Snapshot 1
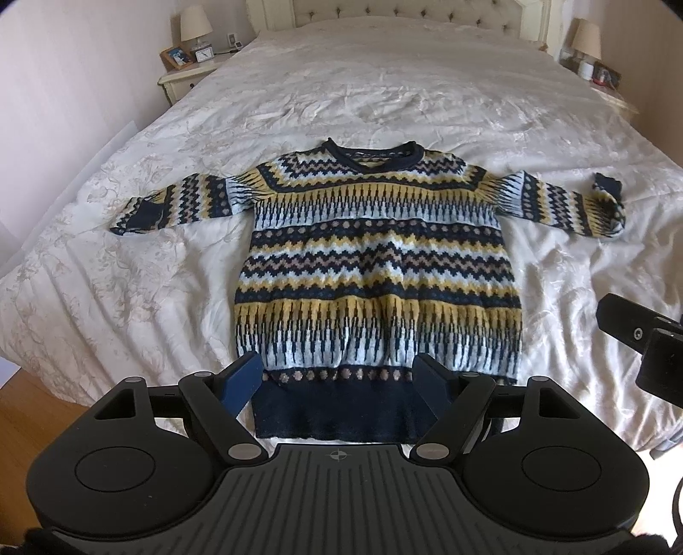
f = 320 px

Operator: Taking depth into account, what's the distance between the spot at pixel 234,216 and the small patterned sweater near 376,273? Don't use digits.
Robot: twenty-six centimetres
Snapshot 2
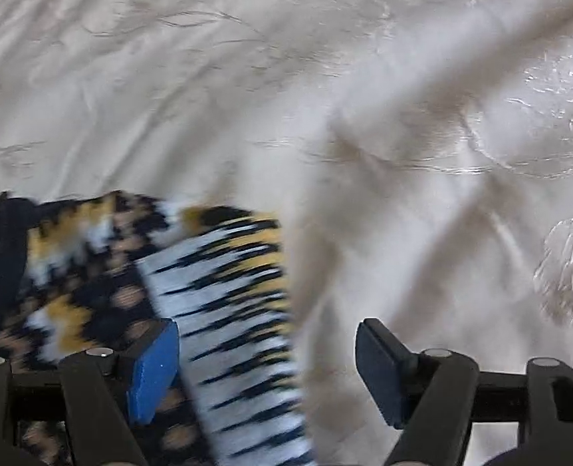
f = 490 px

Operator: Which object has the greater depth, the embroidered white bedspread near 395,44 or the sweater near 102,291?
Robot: the embroidered white bedspread
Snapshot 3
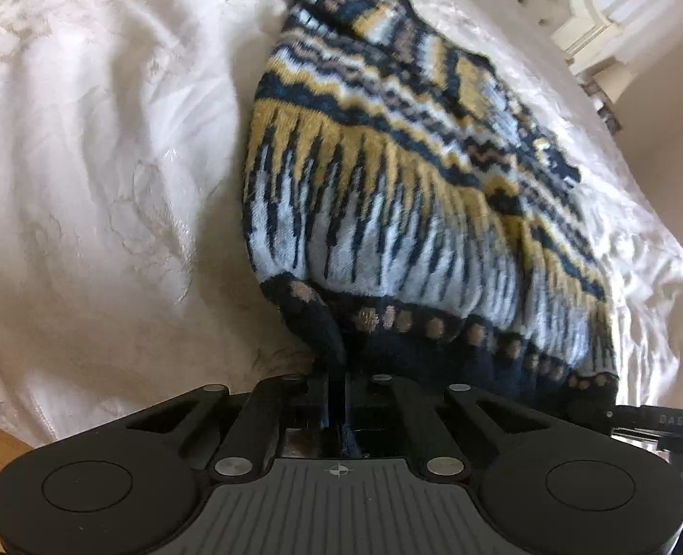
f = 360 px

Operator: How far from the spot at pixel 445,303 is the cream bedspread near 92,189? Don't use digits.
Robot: seventeen centimetres
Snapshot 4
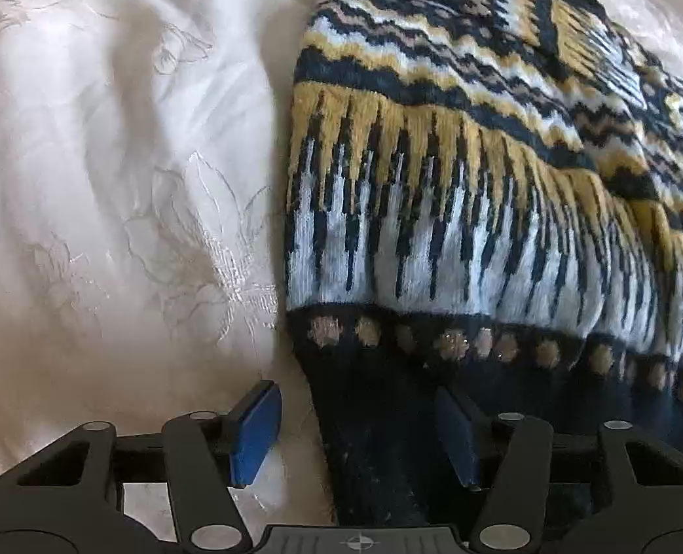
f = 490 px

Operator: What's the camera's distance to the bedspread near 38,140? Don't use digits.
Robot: fourteen centimetres
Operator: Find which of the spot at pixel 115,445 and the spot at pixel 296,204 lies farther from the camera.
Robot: the spot at pixel 296,204
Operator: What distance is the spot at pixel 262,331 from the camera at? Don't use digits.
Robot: fifteen centimetres
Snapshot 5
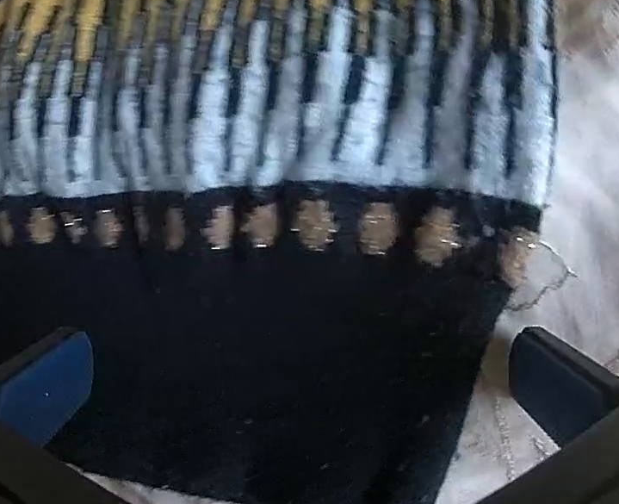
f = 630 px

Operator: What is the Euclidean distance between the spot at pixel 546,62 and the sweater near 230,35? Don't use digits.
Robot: eight centimetres
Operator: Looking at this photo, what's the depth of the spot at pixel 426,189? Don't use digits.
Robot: fourteen centimetres
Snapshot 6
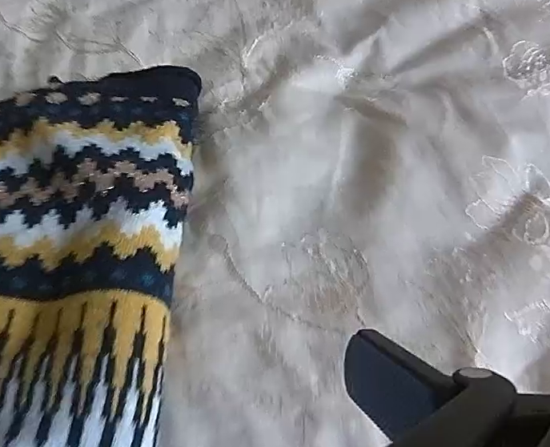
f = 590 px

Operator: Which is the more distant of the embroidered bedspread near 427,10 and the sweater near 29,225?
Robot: the embroidered bedspread
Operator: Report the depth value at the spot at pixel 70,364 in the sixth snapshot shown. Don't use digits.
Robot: twenty-six centimetres
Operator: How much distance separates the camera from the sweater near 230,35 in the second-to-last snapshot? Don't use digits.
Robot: seventeen centimetres
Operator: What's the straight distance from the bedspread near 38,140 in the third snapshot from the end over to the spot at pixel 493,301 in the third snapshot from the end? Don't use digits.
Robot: seventeen centimetres
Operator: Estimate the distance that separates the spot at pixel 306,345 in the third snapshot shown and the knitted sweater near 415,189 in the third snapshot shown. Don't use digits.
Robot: nine centimetres
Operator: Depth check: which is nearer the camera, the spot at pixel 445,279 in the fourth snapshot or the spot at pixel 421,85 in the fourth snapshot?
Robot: the spot at pixel 445,279 in the fourth snapshot
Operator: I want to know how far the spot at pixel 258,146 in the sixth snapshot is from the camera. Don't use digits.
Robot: thirty-four centimetres
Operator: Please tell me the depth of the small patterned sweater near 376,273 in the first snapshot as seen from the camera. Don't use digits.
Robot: forty-one centimetres
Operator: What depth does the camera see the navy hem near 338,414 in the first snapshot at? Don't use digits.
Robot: thirty-four centimetres
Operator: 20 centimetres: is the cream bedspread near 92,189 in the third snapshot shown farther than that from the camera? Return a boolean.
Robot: false
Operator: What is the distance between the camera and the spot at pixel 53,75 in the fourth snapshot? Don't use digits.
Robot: fifteen centimetres
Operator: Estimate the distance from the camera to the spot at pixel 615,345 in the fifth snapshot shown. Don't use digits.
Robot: fourteen centimetres
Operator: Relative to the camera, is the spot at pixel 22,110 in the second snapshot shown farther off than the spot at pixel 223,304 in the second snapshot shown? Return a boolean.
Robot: true
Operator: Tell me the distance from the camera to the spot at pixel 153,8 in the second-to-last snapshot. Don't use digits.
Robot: eighteen centimetres
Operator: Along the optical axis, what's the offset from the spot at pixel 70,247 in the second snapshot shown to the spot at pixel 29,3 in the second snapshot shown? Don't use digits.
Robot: fifteen centimetres
